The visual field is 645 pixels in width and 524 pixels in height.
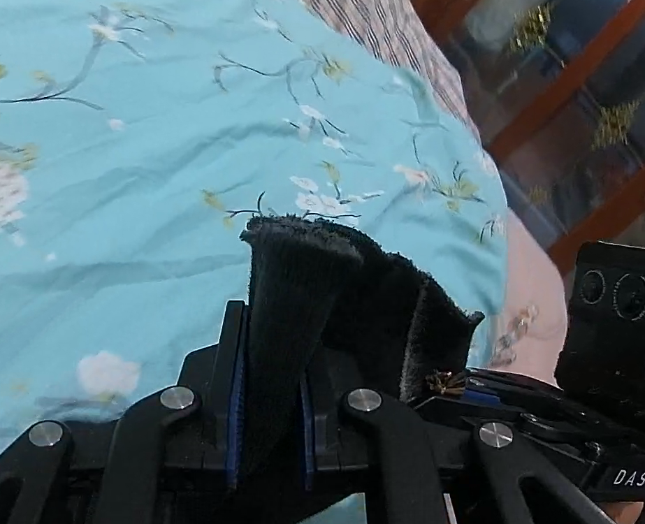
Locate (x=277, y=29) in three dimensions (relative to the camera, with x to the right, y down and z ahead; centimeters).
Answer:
(-5.2, -29.6, 49.4)

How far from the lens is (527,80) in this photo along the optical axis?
187.0 cm

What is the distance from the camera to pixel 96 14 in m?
0.303

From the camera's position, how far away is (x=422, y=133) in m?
0.532

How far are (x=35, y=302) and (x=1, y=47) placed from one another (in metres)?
0.217

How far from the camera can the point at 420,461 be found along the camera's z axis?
0.068 metres

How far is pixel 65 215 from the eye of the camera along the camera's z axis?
22.5cm

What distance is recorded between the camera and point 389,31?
4.328ft

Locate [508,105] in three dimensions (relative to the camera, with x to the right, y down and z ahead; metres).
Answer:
(0.990, -0.771, 1.993)

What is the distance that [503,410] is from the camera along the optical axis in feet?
0.439

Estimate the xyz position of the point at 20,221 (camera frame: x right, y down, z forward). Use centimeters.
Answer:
(-17.5, -1.9, 20.7)

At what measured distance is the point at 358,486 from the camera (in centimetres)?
7.4

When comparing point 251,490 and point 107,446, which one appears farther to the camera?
point 251,490

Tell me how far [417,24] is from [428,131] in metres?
1.207

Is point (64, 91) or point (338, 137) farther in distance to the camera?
point (338, 137)

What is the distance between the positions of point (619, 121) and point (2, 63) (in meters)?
2.291

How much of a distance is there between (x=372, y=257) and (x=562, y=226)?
241.0cm

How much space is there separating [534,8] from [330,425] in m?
2.280

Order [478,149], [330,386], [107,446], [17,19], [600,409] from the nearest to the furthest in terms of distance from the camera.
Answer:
[107,446]
[330,386]
[600,409]
[17,19]
[478,149]

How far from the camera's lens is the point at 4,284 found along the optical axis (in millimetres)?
184

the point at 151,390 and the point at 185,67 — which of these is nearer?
the point at 151,390

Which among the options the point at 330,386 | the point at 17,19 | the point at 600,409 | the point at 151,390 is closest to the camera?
the point at 330,386

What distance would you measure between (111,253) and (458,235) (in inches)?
13.73
